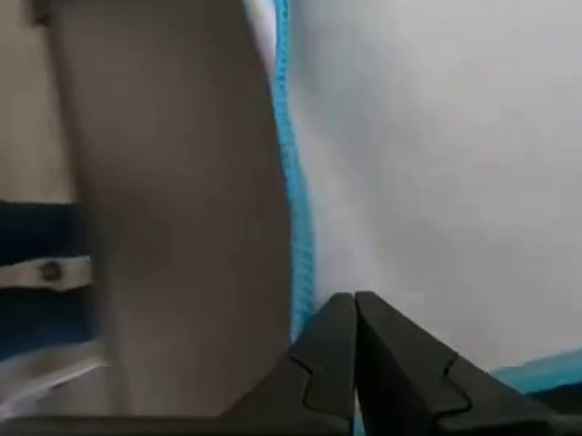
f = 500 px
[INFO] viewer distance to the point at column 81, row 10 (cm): 18.6
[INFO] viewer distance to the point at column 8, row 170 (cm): 171.9
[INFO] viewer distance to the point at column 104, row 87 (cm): 18.0
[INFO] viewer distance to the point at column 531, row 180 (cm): 10.6
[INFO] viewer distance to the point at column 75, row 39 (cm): 18.8
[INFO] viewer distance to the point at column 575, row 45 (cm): 10.2
